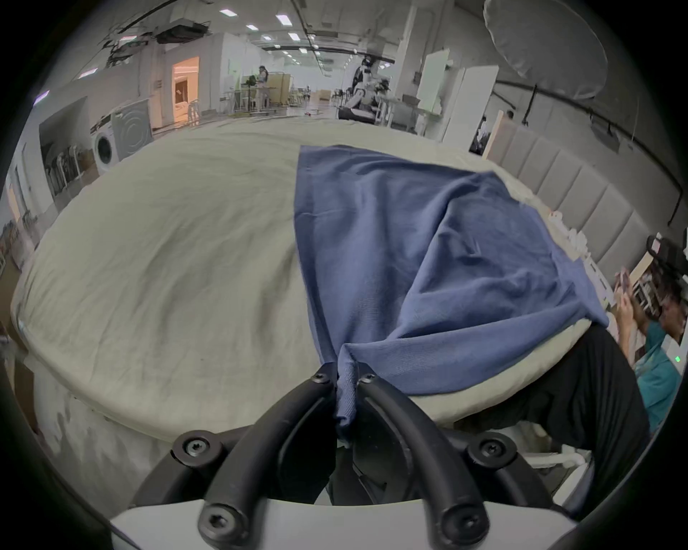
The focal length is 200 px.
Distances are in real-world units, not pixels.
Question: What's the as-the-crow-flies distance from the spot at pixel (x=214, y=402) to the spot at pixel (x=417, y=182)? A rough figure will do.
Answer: 39 centimeters.

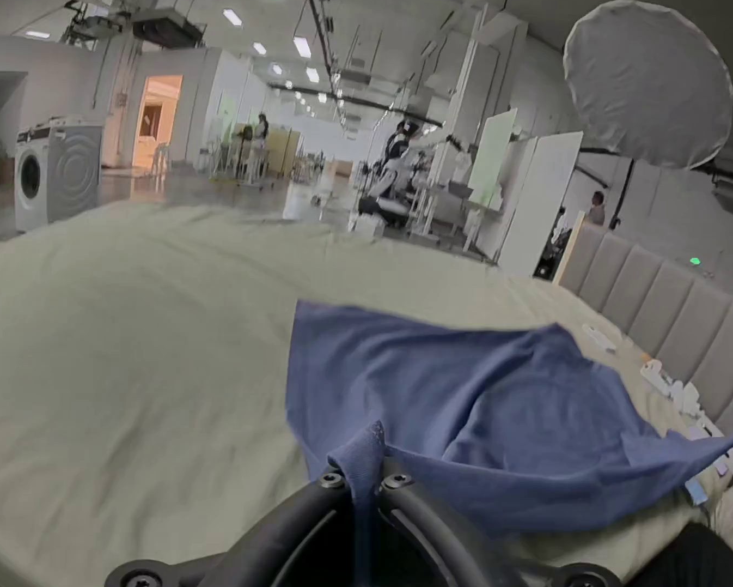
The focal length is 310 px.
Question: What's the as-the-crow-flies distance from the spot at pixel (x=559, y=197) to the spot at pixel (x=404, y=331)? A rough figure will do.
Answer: 294 centimeters.

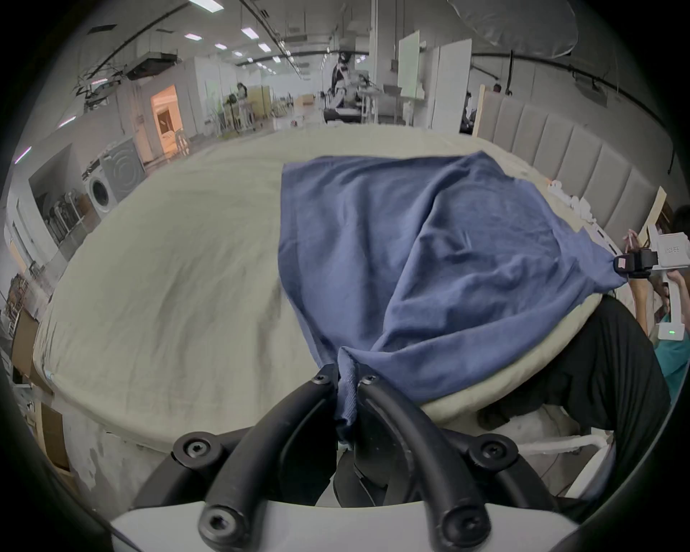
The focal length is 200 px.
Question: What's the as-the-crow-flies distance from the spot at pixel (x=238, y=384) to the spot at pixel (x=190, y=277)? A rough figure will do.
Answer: 14 centimeters.

